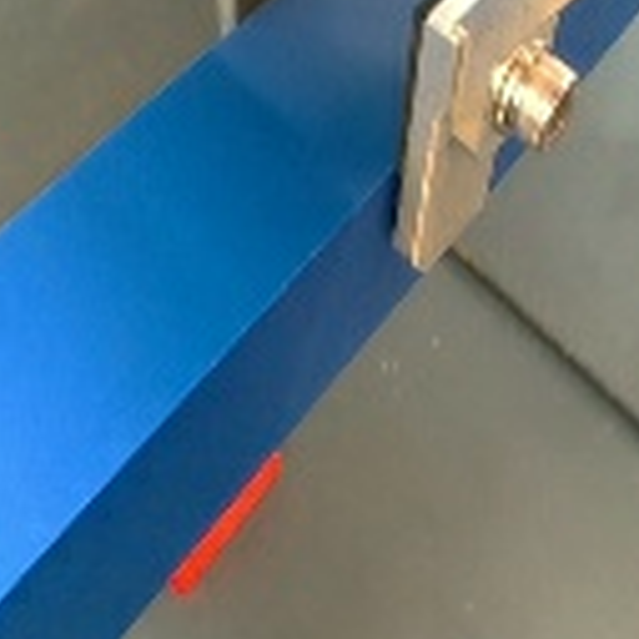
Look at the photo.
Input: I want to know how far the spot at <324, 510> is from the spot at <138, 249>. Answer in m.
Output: 0.267 m.
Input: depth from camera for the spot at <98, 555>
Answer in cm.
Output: 12.0 cm.
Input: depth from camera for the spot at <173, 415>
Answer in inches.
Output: 4.6 in.
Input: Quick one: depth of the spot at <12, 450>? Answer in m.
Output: 0.113 m.
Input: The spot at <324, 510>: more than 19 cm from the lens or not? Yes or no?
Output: Yes.
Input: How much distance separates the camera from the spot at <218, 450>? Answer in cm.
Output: 13.6 cm.
